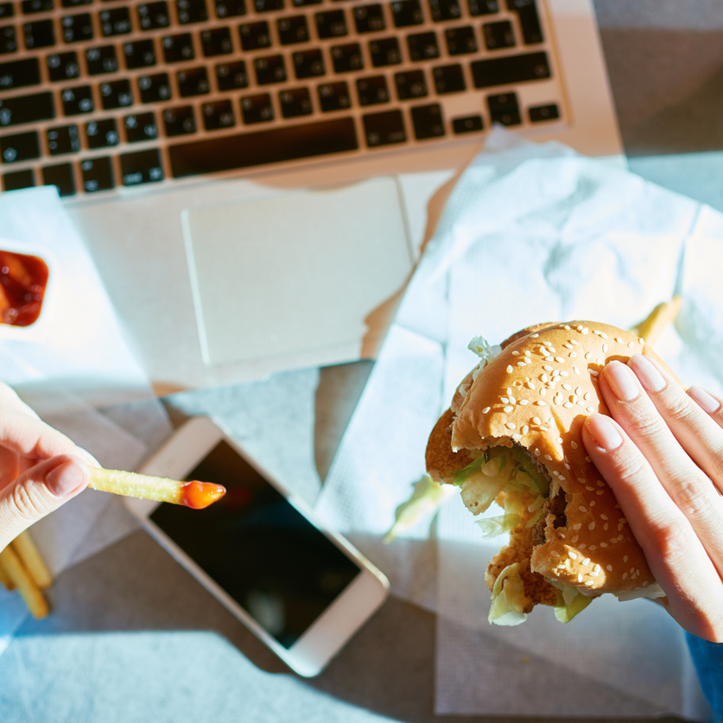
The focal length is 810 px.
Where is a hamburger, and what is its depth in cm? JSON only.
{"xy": [541, 468], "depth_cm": 30.8}
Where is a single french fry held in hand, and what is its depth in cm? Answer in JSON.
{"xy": [155, 488], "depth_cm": 28.5}
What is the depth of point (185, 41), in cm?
39.1
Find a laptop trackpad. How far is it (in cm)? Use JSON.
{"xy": [295, 268], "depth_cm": 39.1}
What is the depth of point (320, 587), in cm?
39.1
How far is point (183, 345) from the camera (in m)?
0.39
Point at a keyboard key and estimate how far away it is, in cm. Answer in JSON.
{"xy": [263, 148], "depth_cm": 38.9}
